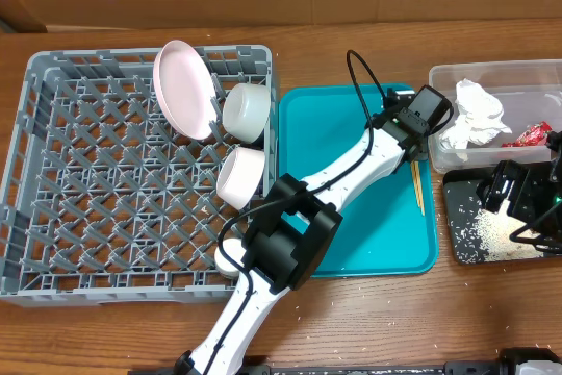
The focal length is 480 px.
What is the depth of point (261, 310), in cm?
61.5
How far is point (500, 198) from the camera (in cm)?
58.6
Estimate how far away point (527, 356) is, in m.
0.678
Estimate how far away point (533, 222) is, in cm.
57.3
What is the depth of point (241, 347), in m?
0.664
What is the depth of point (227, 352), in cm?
64.5
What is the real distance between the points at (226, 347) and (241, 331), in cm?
3.9
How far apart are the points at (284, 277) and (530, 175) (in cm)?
32.0
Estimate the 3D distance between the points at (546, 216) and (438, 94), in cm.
26.9
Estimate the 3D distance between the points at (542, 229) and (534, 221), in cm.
1.5
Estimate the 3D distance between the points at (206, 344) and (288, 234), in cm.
21.1
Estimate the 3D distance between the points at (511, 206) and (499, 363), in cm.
26.9
